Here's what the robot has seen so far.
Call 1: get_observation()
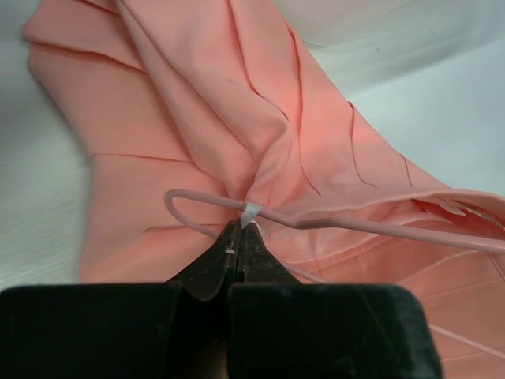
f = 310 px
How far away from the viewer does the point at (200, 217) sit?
The point at (200, 217) lies at roughly 255 mm from the camera.
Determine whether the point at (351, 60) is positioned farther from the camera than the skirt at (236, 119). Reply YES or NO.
YES.
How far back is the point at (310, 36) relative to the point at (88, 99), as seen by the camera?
The point at (310, 36) is farther from the camera than the point at (88, 99) by 68 mm.
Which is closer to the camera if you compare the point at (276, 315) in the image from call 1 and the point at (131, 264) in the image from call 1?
Weighing the point at (276, 315) in the image from call 1 against the point at (131, 264) in the image from call 1 for camera distance, the nearer is the point at (276, 315) in the image from call 1.
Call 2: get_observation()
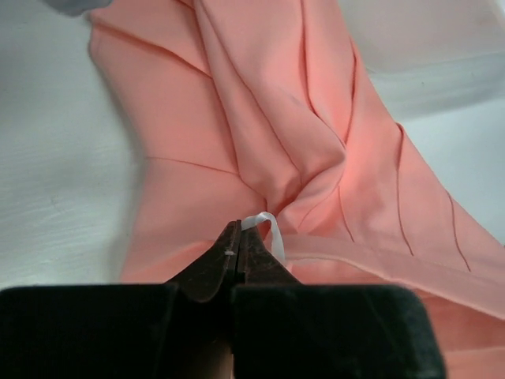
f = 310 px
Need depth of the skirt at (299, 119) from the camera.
The camera sees the skirt at (299, 119) at a depth of 221 mm.
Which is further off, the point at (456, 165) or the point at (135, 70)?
From the camera's viewpoint, the farther of the point at (456, 165) and the point at (135, 70) is the point at (456, 165).
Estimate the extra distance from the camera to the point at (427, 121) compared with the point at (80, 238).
The depth of the point at (427, 121) minus the depth of the point at (80, 238) comes out to 141 mm.
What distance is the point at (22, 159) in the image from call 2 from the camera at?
The depth of the point at (22, 159) in the image from call 2 is 205 mm.
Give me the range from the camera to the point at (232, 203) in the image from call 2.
As far as I can tell, the point at (232, 203) in the image from call 2 is 246 mm from the camera.
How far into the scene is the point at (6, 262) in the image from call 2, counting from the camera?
In camera coordinates, the point at (6, 262) in the image from call 2 has a depth of 206 mm.
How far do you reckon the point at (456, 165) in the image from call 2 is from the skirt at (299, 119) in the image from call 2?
A straight line from the point at (456, 165) in the image from call 2 to the skirt at (299, 119) in the image from call 2 would be 283 mm long.
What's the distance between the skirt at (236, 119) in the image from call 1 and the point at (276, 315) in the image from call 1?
The vector from the skirt at (236, 119) in the image from call 1 to the point at (276, 315) in the image from call 1 has a length of 214 mm.
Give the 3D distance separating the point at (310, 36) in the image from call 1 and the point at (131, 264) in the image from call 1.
A string stretched from the point at (310, 36) in the image from call 1 to the point at (131, 264) in the image from call 1 would measure 272 mm.
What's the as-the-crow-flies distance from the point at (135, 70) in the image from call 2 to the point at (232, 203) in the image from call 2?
The vector from the point at (135, 70) in the image from call 2 to the point at (232, 203) in the image from call 2 has a length of 122 mm.
